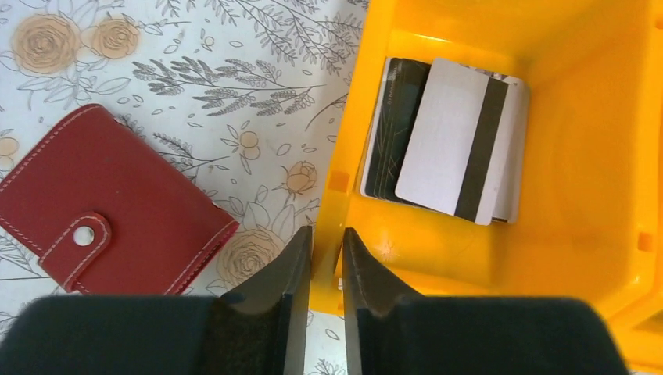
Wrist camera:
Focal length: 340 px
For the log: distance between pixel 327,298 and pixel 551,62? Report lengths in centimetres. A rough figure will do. 17 cm.
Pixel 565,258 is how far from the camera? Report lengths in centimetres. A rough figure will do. 15 cm.
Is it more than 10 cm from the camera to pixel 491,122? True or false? True.
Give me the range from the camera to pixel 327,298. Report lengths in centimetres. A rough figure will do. 14 cm.
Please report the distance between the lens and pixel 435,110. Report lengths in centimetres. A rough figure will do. 18 cm.
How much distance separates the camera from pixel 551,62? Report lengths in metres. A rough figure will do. 0.18 m.
